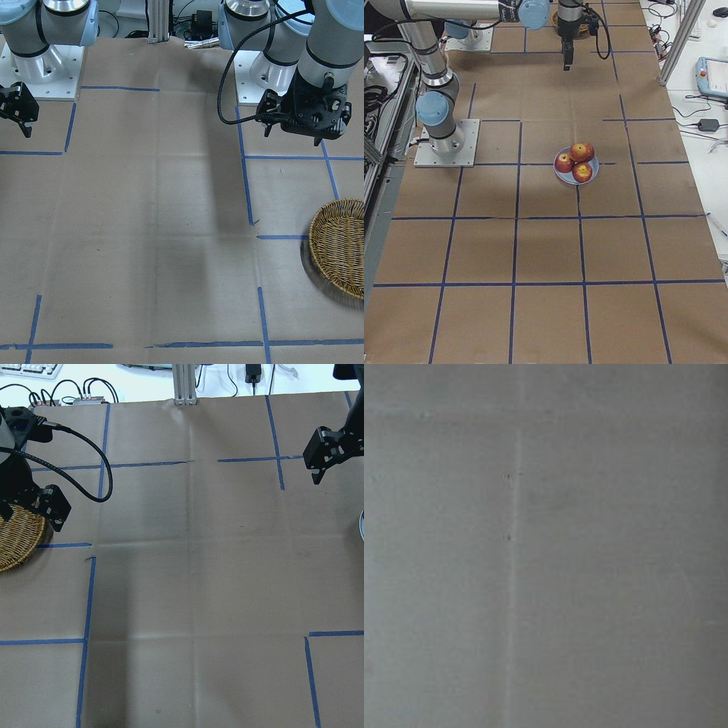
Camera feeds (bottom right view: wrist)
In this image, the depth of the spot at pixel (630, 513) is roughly 46 cm.
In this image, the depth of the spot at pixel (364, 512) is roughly 44 cm.
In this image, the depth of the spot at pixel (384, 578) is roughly 45 cm.
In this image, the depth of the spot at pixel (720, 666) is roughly 48 cm.
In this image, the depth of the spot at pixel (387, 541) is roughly 45 cm.
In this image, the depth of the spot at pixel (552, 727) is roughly 48 cm.
